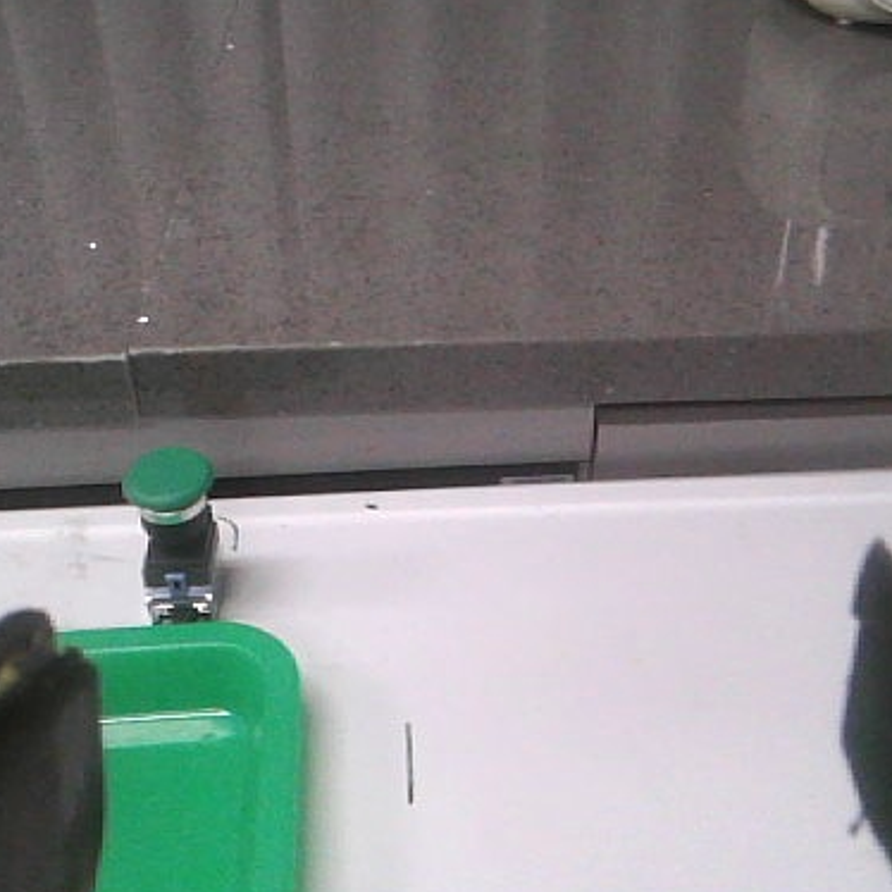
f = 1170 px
Operator: Let's figure out how wide the green cap at <168, 480> is.
Robot: ~0.038 meters
Operator: depth from camera for the green cap at <168, 480>
Robot: ~0.506 meters
